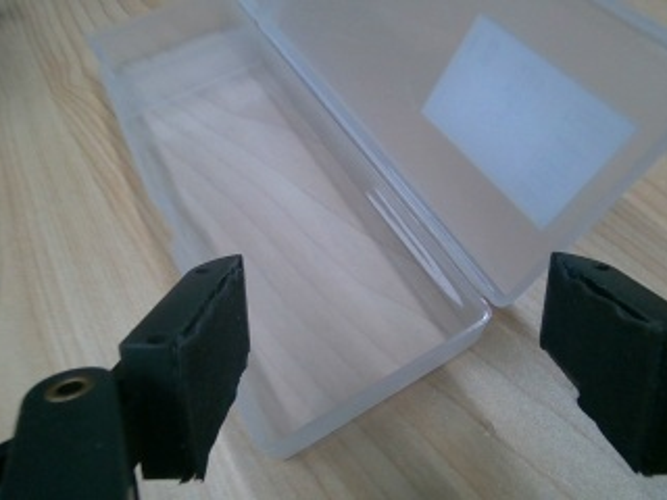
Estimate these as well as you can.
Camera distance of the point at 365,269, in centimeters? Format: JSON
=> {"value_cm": 15.5}
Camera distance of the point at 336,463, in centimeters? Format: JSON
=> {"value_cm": 12.4}
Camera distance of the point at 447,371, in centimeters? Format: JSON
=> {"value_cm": 13.3}
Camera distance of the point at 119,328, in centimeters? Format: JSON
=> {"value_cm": 15.5}
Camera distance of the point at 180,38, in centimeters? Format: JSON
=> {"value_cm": 24.3}
